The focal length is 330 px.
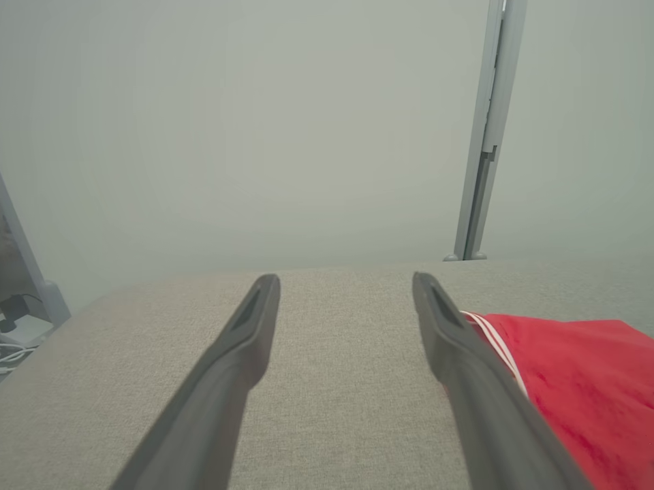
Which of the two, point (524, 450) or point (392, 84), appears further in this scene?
point (392, 84)

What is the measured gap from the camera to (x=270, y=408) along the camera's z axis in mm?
275

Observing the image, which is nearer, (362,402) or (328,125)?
(362,402)

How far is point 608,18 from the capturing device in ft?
2.08

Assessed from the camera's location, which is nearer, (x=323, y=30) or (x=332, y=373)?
(x=332, y=373)

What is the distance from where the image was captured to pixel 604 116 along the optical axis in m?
0.71

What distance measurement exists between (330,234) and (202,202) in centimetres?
29.1

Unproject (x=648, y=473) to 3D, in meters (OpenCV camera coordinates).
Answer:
(0.199, 0.142, 0.176)

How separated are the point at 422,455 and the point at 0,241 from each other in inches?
85.10

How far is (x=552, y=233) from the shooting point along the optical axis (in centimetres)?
81.9

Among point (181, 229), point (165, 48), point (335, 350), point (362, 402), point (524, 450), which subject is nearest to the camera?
point (524, 450)

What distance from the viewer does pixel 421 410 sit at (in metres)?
0.26

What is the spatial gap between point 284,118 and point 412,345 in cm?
54.1

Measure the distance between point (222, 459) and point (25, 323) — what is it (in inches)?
54.81

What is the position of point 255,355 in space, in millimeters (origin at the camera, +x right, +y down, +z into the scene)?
(-16, 26, 78)

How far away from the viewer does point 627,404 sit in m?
0.20

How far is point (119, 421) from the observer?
10.93 inches

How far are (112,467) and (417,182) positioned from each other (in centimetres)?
70.6

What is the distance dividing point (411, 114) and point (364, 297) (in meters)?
0.46

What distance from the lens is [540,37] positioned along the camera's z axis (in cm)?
65.3

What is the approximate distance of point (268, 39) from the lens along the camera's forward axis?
64.3cm

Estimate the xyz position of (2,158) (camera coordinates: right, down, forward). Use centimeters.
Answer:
(-64.3, -17.2, 68.3)

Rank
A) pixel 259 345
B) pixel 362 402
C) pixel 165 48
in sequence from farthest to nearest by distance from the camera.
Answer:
pixel 165 48, pixel 362 402, pixel 259 345
